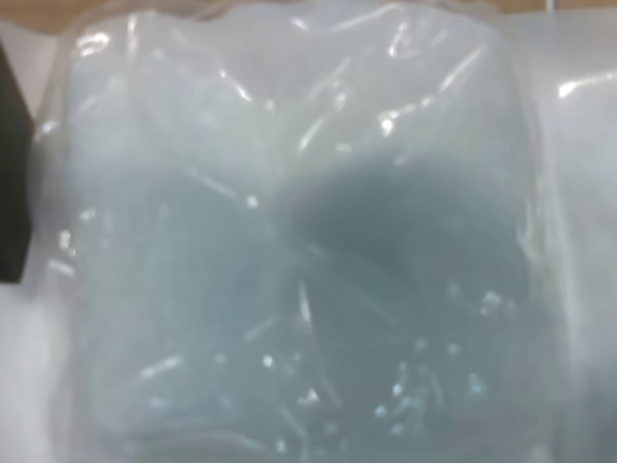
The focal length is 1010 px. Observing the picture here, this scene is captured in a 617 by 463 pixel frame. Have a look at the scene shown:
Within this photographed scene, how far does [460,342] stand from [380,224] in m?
0.016

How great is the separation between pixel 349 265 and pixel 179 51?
33mm

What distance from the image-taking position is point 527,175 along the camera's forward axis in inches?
4.61

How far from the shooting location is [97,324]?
109 millimetres

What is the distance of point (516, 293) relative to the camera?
0.362 feet

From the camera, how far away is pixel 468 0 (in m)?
0.142

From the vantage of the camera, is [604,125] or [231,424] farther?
[604,125]

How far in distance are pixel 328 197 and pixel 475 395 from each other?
2.7cm

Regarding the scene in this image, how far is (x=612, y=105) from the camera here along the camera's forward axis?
0.424 ft

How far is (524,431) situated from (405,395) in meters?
0.014

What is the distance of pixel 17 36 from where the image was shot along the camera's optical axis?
0.134 metres

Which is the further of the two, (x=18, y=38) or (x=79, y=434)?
(x=18, y=38)

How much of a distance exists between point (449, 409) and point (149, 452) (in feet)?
0.103

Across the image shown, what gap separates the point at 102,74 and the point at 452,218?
4.4cm

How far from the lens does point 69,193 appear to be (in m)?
0.114

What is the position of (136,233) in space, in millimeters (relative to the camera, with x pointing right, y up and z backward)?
(-19, 0, -112)

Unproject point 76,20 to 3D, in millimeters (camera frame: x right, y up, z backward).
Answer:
(-31, 28, -139)

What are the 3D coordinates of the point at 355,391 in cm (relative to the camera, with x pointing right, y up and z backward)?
(0.5, -1.7, -10.5)

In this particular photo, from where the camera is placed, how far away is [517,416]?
10.6cm

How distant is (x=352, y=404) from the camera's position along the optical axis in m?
0.104
